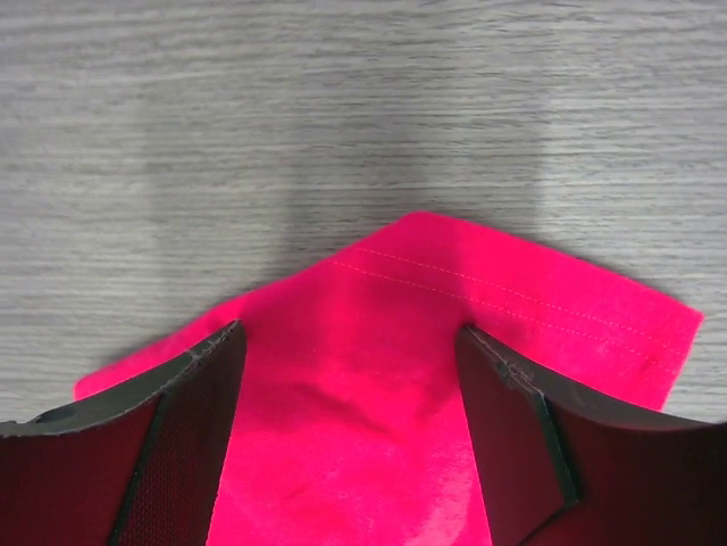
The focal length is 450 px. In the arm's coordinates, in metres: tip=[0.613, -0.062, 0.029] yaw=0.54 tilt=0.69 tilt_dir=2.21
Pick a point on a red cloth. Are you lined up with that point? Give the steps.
Red cloth: at (349, 454)
Spot straight below the gripper: (355, 327)
Gap right in the image: about -0.002 m
Gap up in the image: about -0.050 m
Image right, in the arm's axes = (cos(yaw), sin(yaw)) = (cos(0.54), sin(0.54)) = (0.858, 0.514)
Image up, in the arm's axes = (-sin(yaw), cos(yaw)) = (-0.514, 0.858)
Move = gap right * image right + gap up * image up = -0.002 * (0.858, 0.514) + (-0.050) * (-0.514, 0.858) = (0.024, -0.044) m
Goal = tip + move = (0.613, -0.062) + (0.024, -0.044) = (0.637, -0.106) m
Length of the move = sqrt(0.024^2 + (-0.044)^2) = 0.050 m
Lined up (within 0.02 m)? 0.050 >= 0.02, so no
